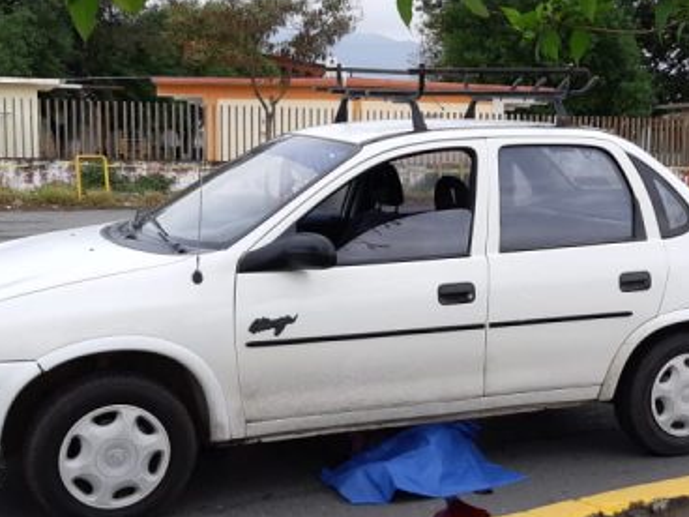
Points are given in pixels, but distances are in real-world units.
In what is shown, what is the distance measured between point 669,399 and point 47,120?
24.2 metres

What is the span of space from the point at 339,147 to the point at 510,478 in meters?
1.81

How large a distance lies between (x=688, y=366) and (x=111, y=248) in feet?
9.54

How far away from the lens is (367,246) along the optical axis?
5264 millimetres

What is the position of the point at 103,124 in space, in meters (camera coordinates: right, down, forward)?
(-5.55, -3.09, 27.66)

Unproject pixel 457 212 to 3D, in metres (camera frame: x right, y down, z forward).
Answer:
(0.54, -0.22, 5.48)

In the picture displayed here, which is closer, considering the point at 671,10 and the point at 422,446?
the point at 671,10

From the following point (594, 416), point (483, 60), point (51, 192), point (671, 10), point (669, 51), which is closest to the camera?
point (671, 10)

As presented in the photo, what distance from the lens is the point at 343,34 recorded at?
35044mm

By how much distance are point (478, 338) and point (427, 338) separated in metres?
0.26

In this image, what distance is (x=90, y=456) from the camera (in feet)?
15.8

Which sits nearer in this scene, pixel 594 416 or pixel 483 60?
pixel 594 416

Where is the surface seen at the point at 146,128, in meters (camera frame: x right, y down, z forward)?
(-4.59, -3.03, 27.80)

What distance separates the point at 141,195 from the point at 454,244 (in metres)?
21.9

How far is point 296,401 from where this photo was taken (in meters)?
5.09

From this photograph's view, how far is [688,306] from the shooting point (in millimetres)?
5753

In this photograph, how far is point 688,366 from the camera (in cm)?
583

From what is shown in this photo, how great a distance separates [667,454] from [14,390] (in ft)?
10.6

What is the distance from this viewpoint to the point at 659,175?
19.5ft

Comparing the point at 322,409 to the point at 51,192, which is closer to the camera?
the point at 322,409

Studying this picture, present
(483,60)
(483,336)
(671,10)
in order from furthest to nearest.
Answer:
(483,60) > (483,336) > (671,10)

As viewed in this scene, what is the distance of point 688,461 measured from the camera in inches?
231

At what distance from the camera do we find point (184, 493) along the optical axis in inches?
214
